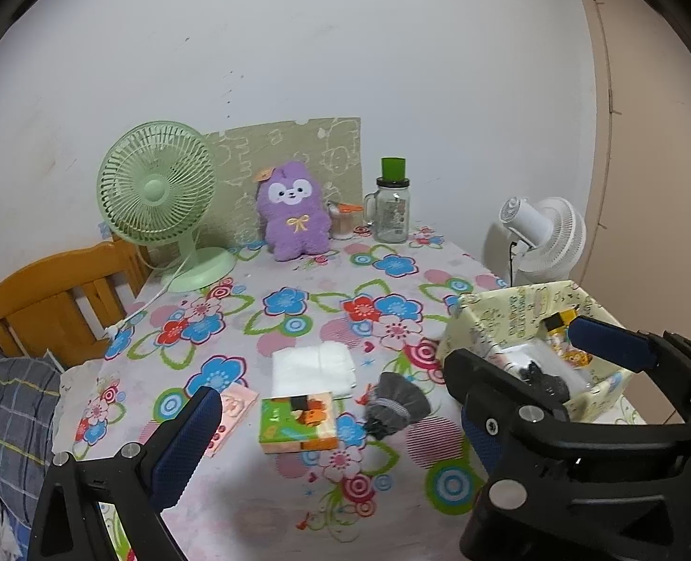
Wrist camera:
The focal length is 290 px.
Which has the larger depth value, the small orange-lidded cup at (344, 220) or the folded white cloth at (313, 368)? The small orange-lidded cup.
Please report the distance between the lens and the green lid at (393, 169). ~566 millimetres.
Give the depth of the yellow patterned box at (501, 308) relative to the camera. ~283 millimetres.
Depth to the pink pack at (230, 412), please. ~262 millimetres.
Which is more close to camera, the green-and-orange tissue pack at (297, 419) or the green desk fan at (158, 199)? The green-and-orange tissue pack.
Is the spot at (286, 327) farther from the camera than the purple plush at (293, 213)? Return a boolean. False
